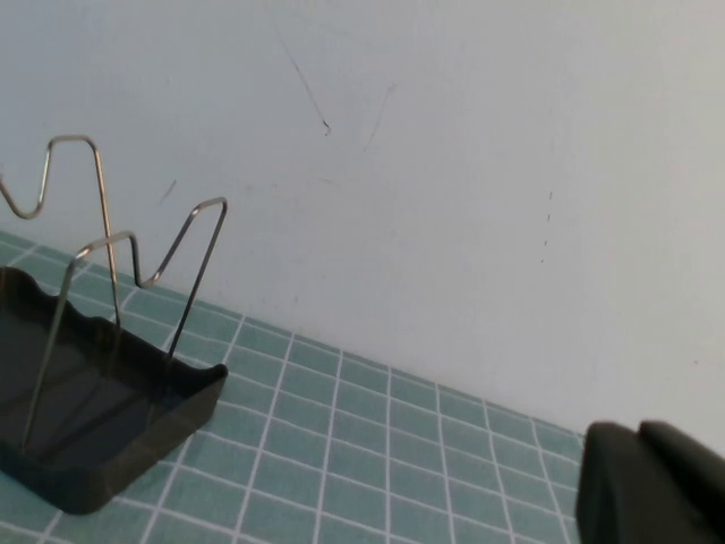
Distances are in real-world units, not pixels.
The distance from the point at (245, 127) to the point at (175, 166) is 7.5 centimeters.
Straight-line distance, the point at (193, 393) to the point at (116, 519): 12.6 centimeters.
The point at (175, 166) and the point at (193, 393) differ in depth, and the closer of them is the point at (193, 393).
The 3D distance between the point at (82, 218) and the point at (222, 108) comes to 17.3 centimeters.
